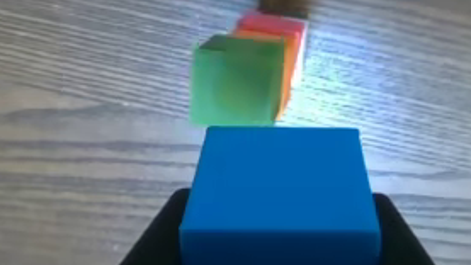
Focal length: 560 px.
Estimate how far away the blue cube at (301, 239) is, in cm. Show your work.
True span ≈ 2.6 cm
Endpoints: (181, 239), (380, 239)
Span in the image = 380 − 181 = 199 px
Depth = focal length × true span ÷ span in the image = 560 × 2.6 ÷ 199 = 7.3 cm
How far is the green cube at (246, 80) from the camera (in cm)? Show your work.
True span ≈ 2.9 cm
Endpoints: (191, 80), (283, 80)
Span in the image = 283 − 191 = 92 px
Depth = focal length × true span ÷ span in the image = 560 × 2.9 ÷ 92 = 17.7 cm
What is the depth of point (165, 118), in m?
0.286
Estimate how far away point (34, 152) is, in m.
0.298
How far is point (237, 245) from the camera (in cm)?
7.2
